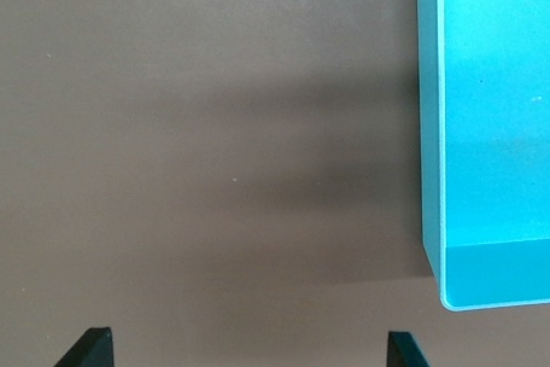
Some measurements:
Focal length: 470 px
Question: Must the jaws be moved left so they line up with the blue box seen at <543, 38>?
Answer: no

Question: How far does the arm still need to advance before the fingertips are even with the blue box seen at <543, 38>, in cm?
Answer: 28.6

